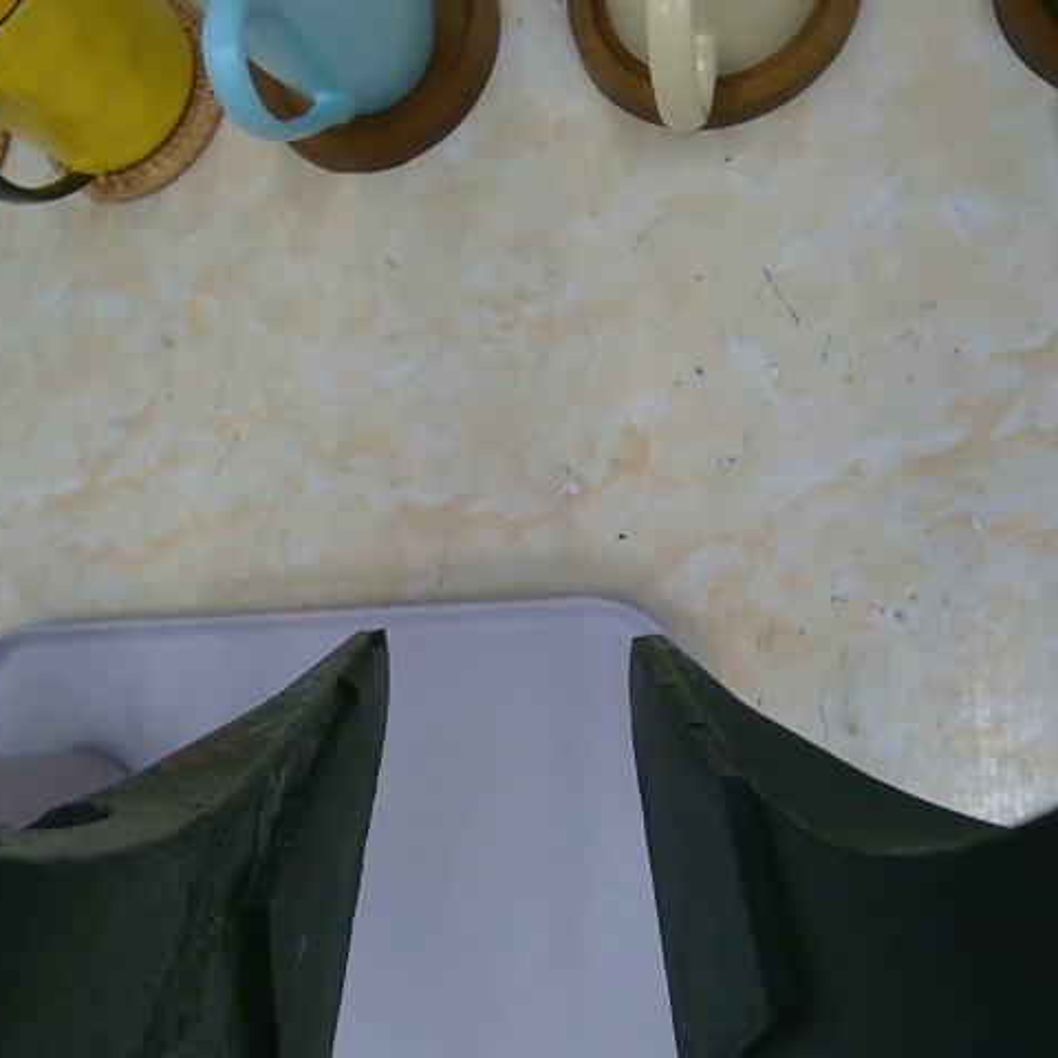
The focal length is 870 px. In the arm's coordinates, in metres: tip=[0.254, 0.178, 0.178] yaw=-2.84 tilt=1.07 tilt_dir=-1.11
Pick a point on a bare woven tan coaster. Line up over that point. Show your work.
Bare woven tan coaster: at (190, 137)
Where the gripper would land: (642, 672)
Gap right in the picture ≈ -0.189 m
Gap up in the picture ≈ 0.228 m
Picture right, in the arm's axes = (cos(yaw), sin(yaw)) = (cos(-2.84), sin(-2.84)) = (-0.955, -0.297)
Picture up, in the arm's axes = (-sin(yaw), cos(yaw)) = (0.297, -0.955)
Move = gap right * picture right + gap up * picture up = -0.189 * (-0.955, -0.297) + 0.228 * (0.297, -0.955) = (0.248, -0.162) m
Goal = tip + move = (0.254, 0.178) + (0.248, -0.162) = (0.502, 0.016) m
Distance to move = sqrt(0.248^2 + (-0.162)^2) = 0.296 m
Lined up before the move (within 0.02 m)? 0.296 >= 0.02, so no
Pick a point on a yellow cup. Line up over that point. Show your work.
Yellow cup: at (87, 78)
Where the gripper would land: (642, 672)
Gap right in the picture ≈ -0.195 m
Gap up in the picture ≈ 0.220 m
Picture right, in the arm's axes = (cos(yaw), sin(yaw)) = (cos(-2.84), sin(-2.84)) = (-0.955, -0.297)
Picture up, in the arm's axes = (-sin(yaw), cos(yaw)) = (0.297, -0.955)
Move = gap right * picture right + gap up * picture up = -0.195 * (-0.955, -0.297) + 0.220 * (0.297, -0.955) = (0.252, -0.152) m
Goal = tip + move = (0.254, 0.178) + (0.252, -0.152) = (0.506, 0.026) m
Distance to move = sqrt(0.252^2 + (-0.152)^2) = 0.294 m
Lined up before the move (within 0.02 m)? 0.294 >= 0.02, so no
